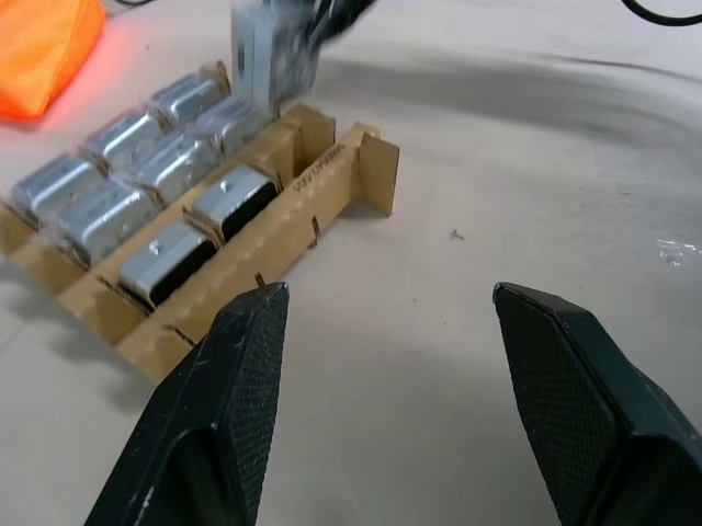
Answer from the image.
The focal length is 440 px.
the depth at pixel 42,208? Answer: Approximately 21.7cm.
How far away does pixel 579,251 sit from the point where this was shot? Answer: Approximately 23.7cm.
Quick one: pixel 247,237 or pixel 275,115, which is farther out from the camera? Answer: Pixel 275,115.
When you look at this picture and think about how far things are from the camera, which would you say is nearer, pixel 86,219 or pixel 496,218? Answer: Pixel 86,219.
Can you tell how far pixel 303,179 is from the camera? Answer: Approximately 23.1cm.
